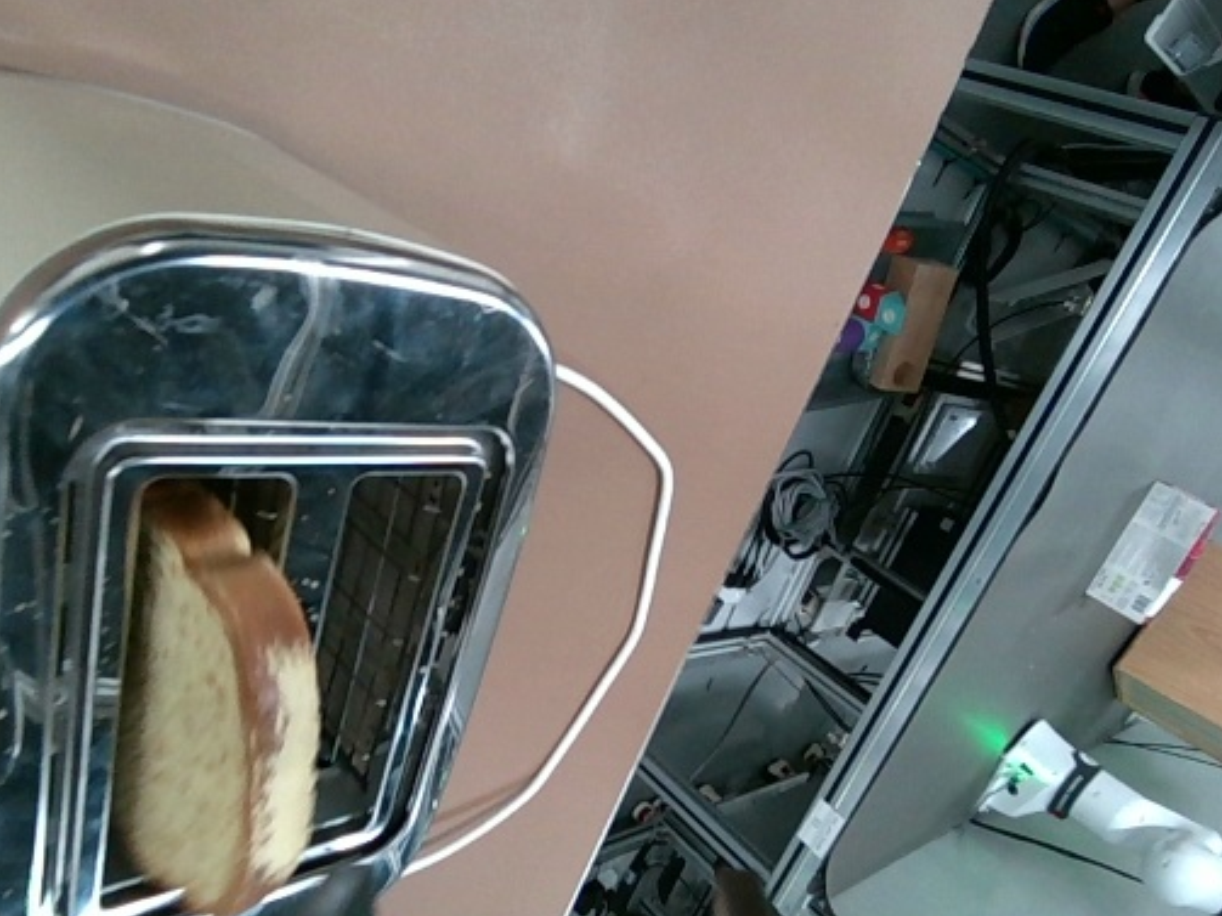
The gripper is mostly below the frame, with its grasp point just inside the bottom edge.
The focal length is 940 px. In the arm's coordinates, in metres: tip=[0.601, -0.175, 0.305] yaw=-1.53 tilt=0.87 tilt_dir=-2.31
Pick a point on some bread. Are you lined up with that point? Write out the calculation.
Bread: pixel (222, 703)
Spot straight below the gripper: (299, 631)
Gap right in the picture: about -0.021 m
Gap up in the picture: about -0.013 m
Picture right, in the arm's axes = (cos(yaw), sin(yaw)) = (cos(-1.53), sin(-1.53)) = (0.041, -0.999)
Picture up, in the arm's axes = (-sin(yaw), cos(yaw)) = (0.999, 0.041)
Move = gap right * picture right + gap up * picture up = -0.021 * (0.041, -0.999) + (-0.013) * (0.999, 0.041) = (-0.014, 0.020) m
Target = tip + move = (0.601, -0.175) + (-0.014, 0.020) = (0.587, -0.155) m
Distance to move = sqrt((-0.014)^2 + 0.020^2) = 0.024 m
Lined up (within 0.02 m)? 0.024 >= 0.02, so no
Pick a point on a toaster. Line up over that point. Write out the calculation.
Toaster: pixel (108, 300)
Spot straight below the gripper: (299, 631)
Gap right in the picture: about -0.010 m
Gap up in the picture: about 0.075 m
Picture right, in the arm's axes = (cos(yaw), sin(yaw)) = (cos(-1.53), sin(-1.53)) = (0.041, -0.999)
Picture up, in the arm's axes = (-sin(yaw), cos(yaw)) = (0.999, 0.041)
Move = gap right * picture right + gap up * picture up = -0.010 * (0.041, -0.999) + 0.075 * (0.999, 0.041) = (0.075, 0.013) m
Target = tip + move = (0.601, -0.175) + (0.075, 0.013) = (0.676, -0.162) m
Distance to move = sqrt(0.075^2 + 0.013^2) = 0.076 m
Lined up to begin with (within 0.02 m)? 0.076 >= 0.02, so no
